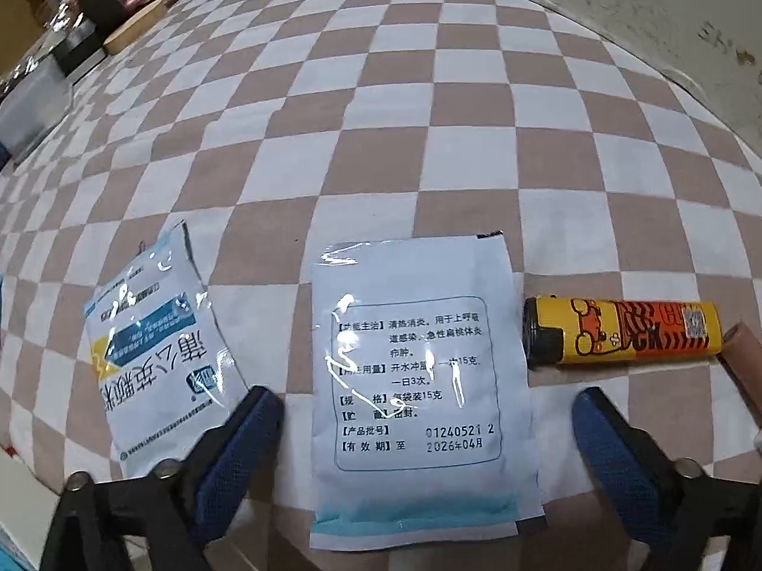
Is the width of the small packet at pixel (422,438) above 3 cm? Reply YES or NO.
YES.
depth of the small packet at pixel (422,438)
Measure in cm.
9.8 cm.
